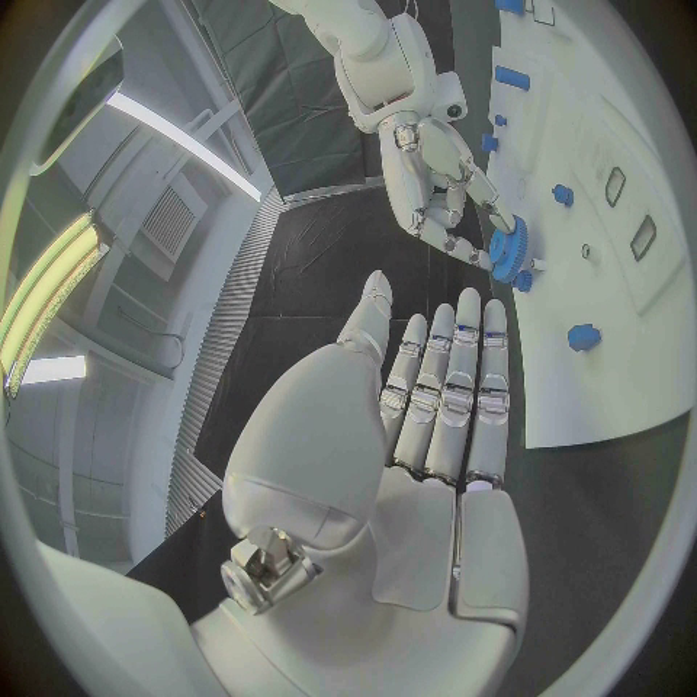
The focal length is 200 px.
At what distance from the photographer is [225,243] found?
1667 millimetres

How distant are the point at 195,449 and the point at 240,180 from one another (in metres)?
1.804

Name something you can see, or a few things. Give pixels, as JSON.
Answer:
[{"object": "gear", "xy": [508, 250]}]

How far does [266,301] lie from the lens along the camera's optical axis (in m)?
1.136

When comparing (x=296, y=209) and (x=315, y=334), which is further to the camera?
(x=296, y=209)

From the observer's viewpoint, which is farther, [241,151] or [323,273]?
[241,151]

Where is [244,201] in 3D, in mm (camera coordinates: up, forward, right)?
(1424, 1853, -1275)

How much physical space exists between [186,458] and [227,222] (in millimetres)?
1914

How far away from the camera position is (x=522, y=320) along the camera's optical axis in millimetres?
188

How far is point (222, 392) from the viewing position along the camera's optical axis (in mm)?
989

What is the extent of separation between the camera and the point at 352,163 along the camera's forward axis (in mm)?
1024

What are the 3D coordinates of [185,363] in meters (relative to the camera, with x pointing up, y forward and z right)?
(-0.083, 1.312, -1.429)

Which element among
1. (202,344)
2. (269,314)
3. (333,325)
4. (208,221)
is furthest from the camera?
(208,221)

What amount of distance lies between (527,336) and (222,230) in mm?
2469

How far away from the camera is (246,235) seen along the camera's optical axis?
5.331 ft

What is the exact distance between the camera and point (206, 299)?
1484 mm

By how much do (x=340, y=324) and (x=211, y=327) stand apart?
1.211 m

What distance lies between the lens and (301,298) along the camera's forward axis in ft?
3.337
